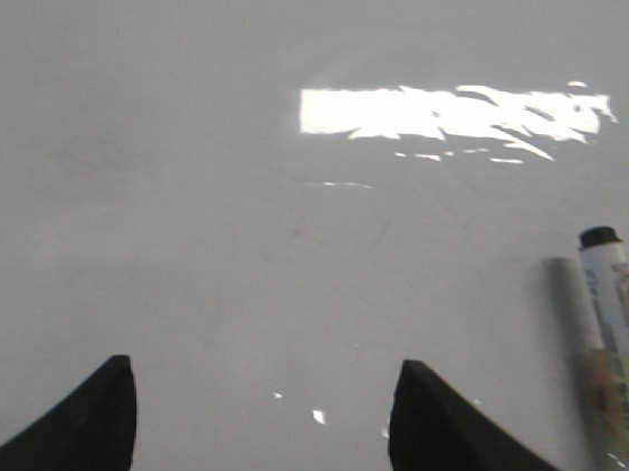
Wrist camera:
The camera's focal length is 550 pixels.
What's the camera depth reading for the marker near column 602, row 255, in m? That's 0.234 m.
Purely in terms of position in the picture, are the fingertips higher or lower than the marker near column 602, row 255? In the picture, the fingertips appear lower than the marker near column 602, row 255.
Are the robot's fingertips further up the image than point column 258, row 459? Yes.
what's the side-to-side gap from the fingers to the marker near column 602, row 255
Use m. Close to 0.141 m right.
